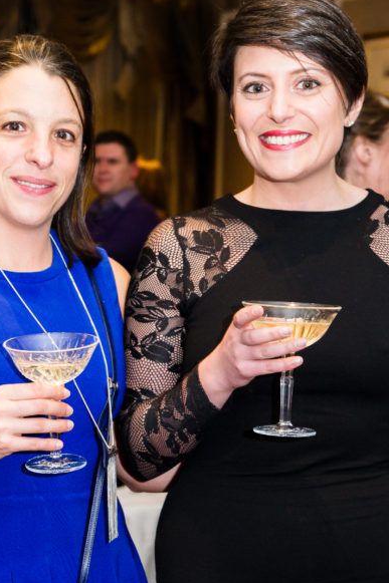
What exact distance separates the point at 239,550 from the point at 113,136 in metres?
5.11

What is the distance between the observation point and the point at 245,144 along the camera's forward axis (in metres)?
1.86

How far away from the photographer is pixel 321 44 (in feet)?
5.95

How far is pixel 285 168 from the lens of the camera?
5.93ft

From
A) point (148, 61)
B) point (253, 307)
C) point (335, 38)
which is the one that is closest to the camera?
point (253, 307)

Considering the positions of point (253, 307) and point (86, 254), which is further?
point (86, 254)

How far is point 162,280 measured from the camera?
1.81 metres

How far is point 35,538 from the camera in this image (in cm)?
165

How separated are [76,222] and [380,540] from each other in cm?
79

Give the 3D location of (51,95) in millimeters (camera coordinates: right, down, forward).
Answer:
(-242, -330, 1780)

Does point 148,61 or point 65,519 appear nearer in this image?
point 65,519

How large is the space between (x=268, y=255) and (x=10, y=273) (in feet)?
1.48

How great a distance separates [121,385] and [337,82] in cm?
65

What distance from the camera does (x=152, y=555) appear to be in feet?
10.6

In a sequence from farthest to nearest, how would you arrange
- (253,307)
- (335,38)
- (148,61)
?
(148,61) > (335,38) > (253,307)

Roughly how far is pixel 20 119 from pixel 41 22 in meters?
6.78

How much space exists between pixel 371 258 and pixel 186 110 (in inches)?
307

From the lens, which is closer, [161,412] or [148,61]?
[161,412]

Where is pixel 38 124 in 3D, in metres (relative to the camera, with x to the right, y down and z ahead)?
(-0.26, -0.28, 1.75)

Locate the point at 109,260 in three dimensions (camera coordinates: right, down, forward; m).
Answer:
(-0.16, -0.06, 1.99)

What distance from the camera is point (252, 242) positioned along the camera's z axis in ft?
6.10

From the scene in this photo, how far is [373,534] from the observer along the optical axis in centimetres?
176

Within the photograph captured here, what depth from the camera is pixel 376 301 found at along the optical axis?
1829 millimetres
